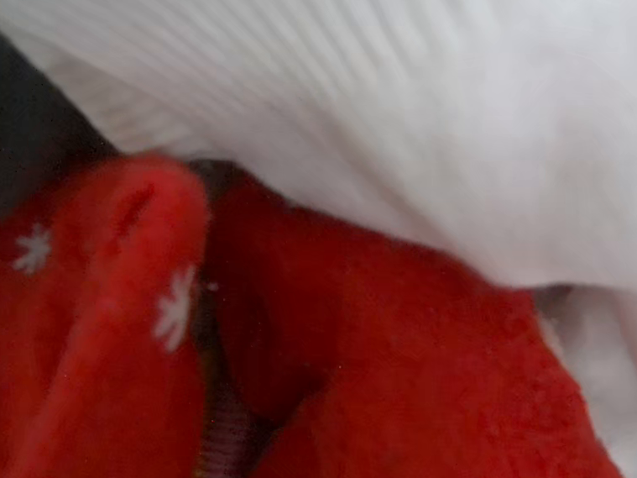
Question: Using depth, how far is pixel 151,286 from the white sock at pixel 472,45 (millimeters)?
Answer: 41 mm

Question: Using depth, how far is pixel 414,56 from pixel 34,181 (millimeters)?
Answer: 79 mm

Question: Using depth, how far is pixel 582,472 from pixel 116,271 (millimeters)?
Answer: 65 mm

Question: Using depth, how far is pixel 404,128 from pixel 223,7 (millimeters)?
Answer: 20 mm

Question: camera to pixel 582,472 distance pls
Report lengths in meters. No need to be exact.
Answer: 0.07 m

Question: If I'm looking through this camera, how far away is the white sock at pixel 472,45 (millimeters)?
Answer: 47 mm

